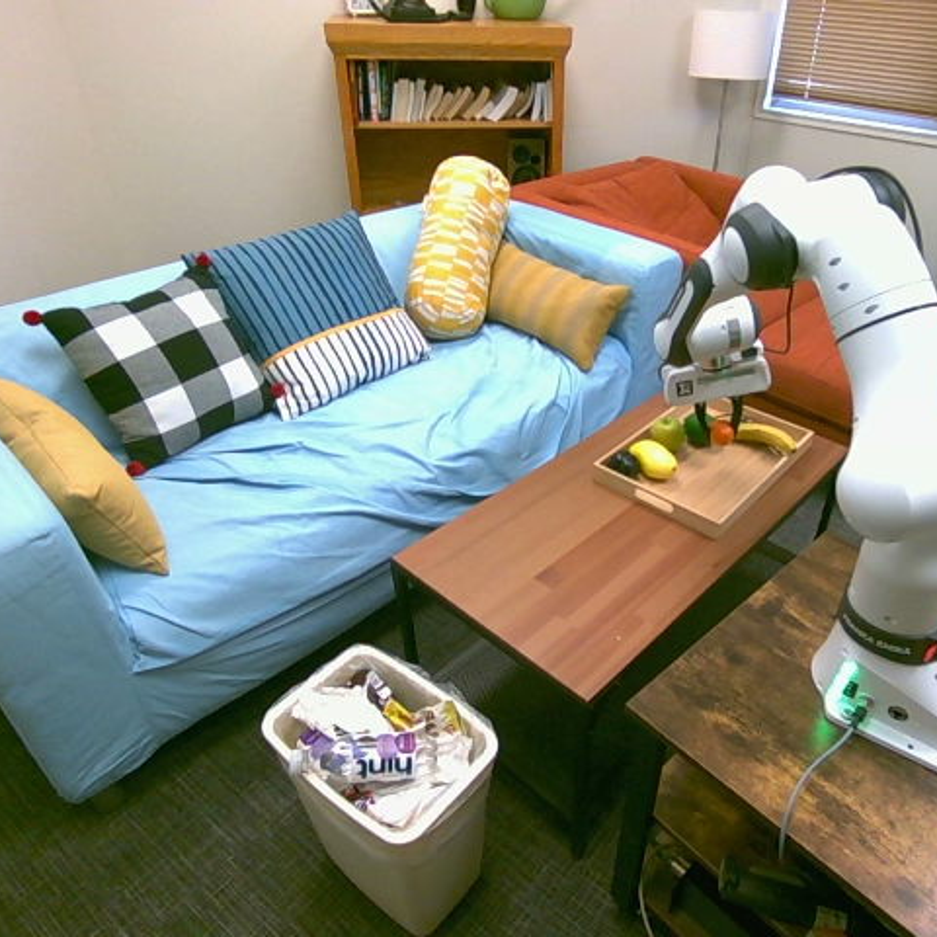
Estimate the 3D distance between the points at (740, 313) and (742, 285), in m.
0.173
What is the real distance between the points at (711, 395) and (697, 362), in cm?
18.4
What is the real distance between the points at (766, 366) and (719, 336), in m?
0.199
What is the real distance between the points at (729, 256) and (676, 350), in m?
0.210
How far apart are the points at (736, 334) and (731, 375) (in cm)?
17.8
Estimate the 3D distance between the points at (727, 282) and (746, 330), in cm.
18.7
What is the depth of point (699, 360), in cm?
129.2
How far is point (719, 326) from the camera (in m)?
1.272
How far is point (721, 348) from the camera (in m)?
1.287
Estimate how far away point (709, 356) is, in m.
1.292
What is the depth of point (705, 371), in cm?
143.6
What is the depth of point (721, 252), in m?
1.109
